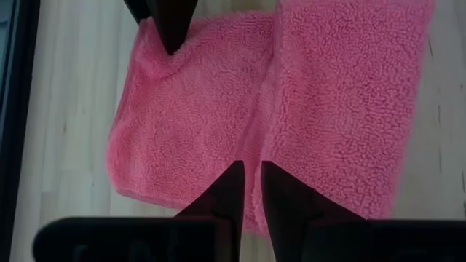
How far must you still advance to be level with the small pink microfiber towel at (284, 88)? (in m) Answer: approx. 0.049 m
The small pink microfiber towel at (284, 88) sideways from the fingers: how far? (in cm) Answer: right: 2.0 cm
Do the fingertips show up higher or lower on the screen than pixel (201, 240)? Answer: higher
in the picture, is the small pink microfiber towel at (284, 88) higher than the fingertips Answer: yes
